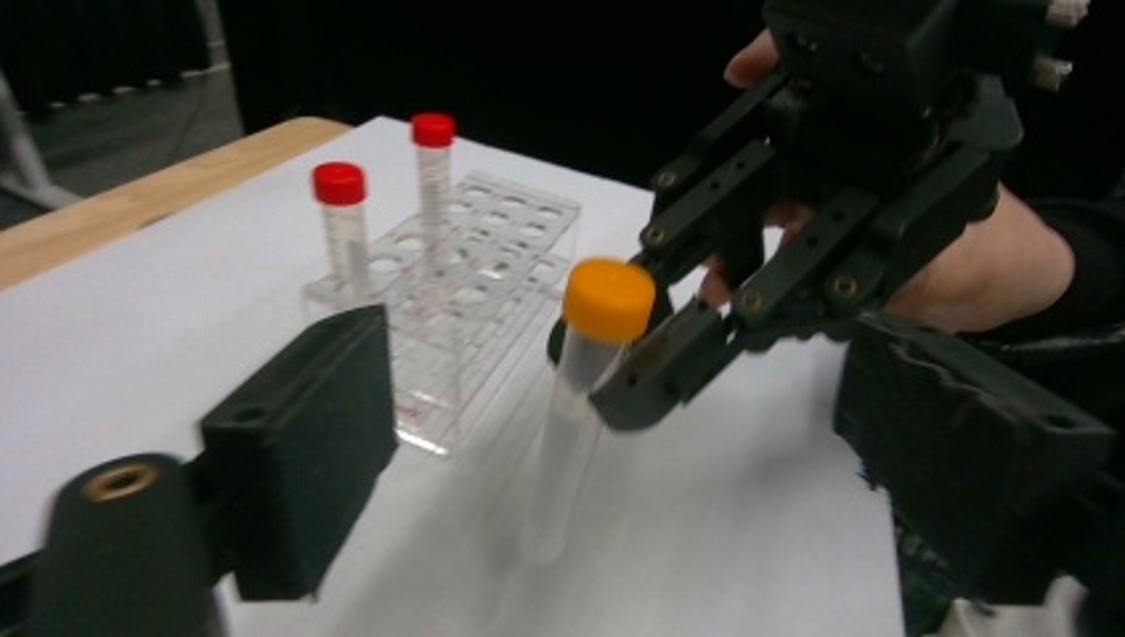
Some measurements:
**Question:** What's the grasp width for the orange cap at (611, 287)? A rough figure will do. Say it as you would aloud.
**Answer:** nineteen millimetres

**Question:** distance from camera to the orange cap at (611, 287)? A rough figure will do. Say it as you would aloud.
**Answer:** one hundred thirty-four millimetres

